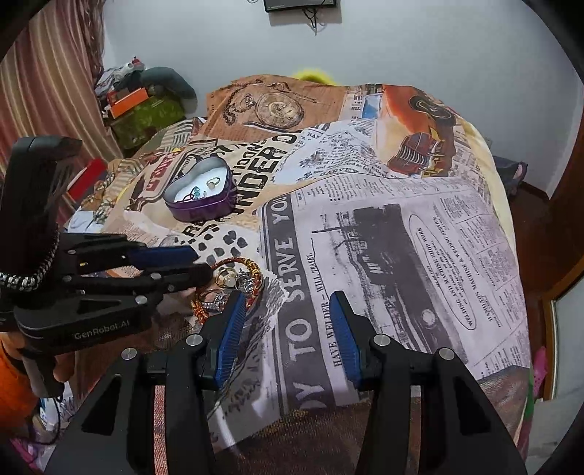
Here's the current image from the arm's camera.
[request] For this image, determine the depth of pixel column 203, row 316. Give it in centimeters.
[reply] 14.7 cm
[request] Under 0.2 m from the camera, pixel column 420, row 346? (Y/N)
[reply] Y
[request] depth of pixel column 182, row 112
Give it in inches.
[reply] 58.2 in
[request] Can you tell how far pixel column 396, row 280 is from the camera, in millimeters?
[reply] 164 mm
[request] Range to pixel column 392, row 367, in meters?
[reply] 0.062 m
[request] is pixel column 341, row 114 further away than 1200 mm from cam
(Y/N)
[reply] N
